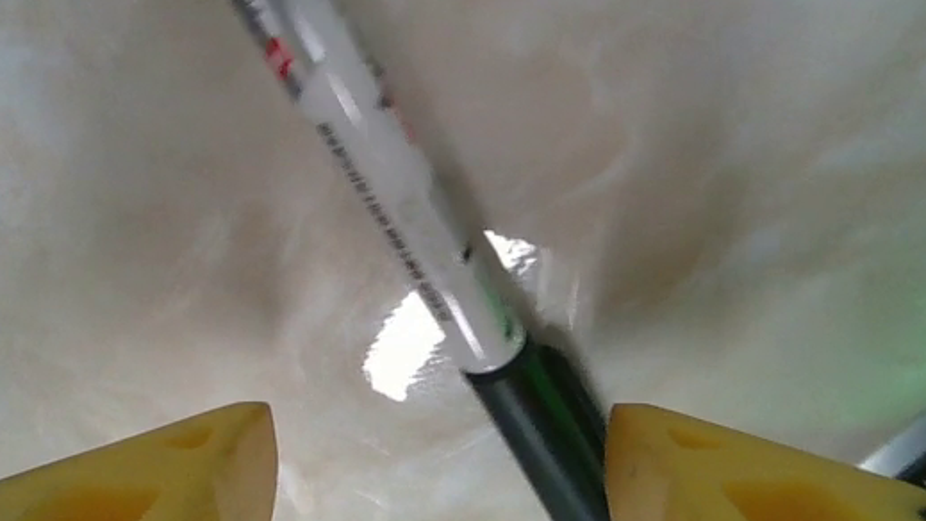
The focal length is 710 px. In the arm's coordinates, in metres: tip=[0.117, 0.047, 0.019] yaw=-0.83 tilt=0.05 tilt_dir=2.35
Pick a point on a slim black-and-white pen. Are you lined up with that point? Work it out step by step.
Slim black-and-white pen: pixel (352, 140)
Going straight down, the gripper lands at: (445, 366)
Offset right in the image: about -0.011 m
Offset up in the image: about 0.040 m
Image right, in the arm's axes = (cos(yaw), sin(yaw)) = (cos(-0.83), sin(-0.83)) = (0.675, -0.738)
Image up, in the arm's axes = (-sin(yaw), cos(yaw)) = (0.738, 0.675)
Move = offset right * image right + offset up * image up = -0.011 * (0.675, -0.738) + 0.040 * (0.738, 0.675) = (0.022, 0.035) m
Goal = tip + move = (0.117, 0.047) + (0.022, 0.035) = (0.139, 0.082) m
Distance to move = sqrt(0.022^2 + 0.035^2) = 0.041 m
Lined up (within 0.02 m)? 0.041 >= 0.02, so no
